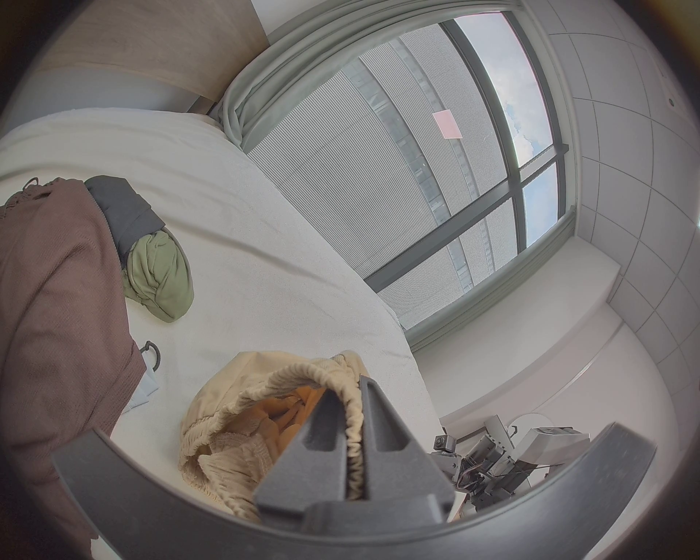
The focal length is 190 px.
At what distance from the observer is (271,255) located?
526 millimetres

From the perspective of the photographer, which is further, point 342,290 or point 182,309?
point 342,290

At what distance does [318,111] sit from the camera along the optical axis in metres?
0.829

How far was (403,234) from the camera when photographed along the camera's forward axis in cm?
144.2

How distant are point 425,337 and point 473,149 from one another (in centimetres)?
177.8

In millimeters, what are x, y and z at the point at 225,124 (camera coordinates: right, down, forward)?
(-597, -751, 641)

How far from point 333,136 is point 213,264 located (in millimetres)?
1030

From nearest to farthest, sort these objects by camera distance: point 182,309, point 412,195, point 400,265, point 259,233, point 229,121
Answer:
point 182,309 < point 259,233 < point 229,121 < point 412,195 < point 400,265

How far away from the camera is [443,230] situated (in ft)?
4.637

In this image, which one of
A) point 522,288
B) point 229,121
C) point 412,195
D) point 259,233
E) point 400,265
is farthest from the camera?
point 522,288

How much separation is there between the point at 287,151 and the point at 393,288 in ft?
4.091

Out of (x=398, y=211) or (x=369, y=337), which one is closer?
(x=369, y=337)

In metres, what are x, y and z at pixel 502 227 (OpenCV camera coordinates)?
(1.414, -0.490, 1.416)

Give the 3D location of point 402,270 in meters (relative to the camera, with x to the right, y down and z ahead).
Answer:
(0.416, -0.077, 1.468)

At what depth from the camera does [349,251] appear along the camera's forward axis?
1.433m

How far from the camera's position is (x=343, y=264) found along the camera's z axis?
1.212 metres

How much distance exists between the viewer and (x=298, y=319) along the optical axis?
1.521 feet

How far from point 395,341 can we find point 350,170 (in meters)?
1.113

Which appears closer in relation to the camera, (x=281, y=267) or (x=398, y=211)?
(x=281, y=267)

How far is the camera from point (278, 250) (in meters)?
0.572

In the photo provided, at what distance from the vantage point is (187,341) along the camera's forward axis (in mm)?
204

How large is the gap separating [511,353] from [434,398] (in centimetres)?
91.7

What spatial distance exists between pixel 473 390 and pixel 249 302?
2098mm
